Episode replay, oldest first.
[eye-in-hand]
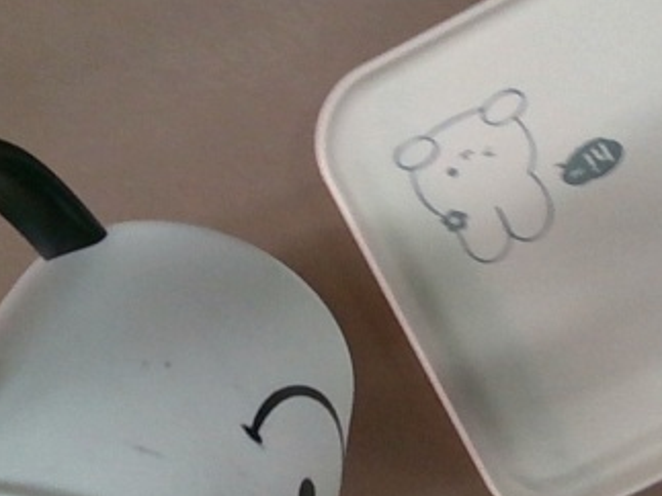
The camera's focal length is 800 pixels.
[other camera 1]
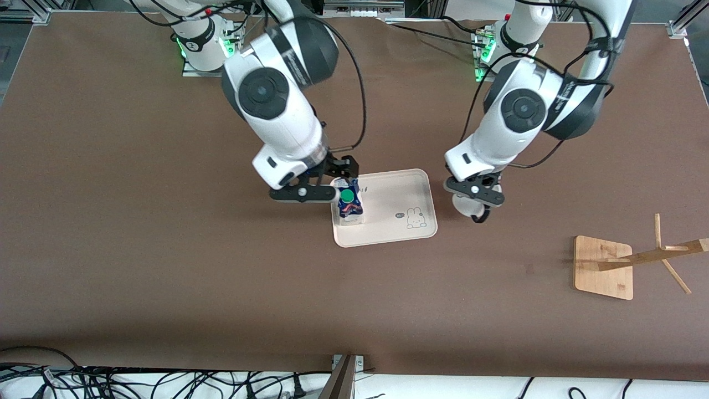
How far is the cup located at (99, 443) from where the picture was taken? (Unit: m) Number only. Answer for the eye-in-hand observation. 0.121
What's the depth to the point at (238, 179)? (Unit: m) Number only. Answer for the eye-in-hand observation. 0.340
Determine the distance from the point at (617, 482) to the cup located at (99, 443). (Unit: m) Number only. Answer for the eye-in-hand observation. 0.292
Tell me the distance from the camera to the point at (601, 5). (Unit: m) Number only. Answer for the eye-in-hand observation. 0.327
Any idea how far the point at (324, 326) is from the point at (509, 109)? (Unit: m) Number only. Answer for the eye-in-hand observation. 0.189
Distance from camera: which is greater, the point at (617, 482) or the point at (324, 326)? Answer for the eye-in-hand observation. point at (617, 482)
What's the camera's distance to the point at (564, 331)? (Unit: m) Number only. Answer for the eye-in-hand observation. 0.344
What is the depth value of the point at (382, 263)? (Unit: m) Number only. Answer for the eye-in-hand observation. 0.341
